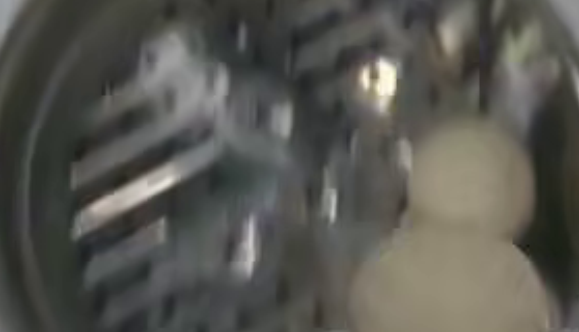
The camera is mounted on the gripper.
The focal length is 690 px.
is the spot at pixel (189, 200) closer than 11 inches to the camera no
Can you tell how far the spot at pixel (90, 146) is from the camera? 14.7 inches
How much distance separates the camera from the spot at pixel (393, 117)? 15.5 inches
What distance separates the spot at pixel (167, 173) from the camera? 14.8 inches
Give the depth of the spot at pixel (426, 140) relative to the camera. 14.9 inches
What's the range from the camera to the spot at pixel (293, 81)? 15.4 inches
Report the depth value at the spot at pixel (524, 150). 13.9 inches
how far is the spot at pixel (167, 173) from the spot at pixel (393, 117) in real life 5.0 inches
